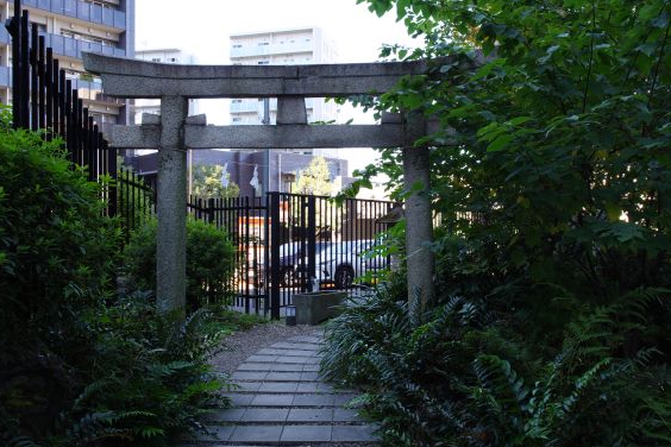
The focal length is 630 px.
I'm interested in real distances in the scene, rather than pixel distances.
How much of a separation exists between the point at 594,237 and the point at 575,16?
70.6 inches

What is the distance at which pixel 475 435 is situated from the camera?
3.97 meters

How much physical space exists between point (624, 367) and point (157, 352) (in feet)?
11.2

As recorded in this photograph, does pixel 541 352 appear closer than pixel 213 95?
Yes

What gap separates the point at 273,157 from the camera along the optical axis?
51421mm

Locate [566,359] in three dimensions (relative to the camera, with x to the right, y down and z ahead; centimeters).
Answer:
(149, 88, 408)

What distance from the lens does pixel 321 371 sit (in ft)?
21.9

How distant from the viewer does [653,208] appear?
14.7 ft

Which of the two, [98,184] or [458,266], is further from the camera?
[458,266]

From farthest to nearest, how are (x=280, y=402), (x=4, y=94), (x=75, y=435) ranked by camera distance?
(x=4, y=94), (x=280, y=402), (x=75, y=435)

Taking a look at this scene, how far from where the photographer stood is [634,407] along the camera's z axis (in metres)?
3.91

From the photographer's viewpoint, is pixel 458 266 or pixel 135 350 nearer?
pixel 135 350

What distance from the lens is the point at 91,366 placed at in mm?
4498

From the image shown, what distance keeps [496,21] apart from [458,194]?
4.87 feet

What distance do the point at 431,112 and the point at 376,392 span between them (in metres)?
2.37

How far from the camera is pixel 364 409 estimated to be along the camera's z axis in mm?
5158

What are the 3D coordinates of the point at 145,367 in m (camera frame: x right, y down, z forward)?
(-1.41, 1.07, 4.70)

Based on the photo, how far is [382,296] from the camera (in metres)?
7.52

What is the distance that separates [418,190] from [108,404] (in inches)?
129

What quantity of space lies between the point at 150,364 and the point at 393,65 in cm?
381

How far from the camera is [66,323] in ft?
13.7

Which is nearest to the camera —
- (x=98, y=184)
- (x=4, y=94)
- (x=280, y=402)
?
(x=98, y=184)

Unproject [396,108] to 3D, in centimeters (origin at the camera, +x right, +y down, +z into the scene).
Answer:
(62, -116, 642)
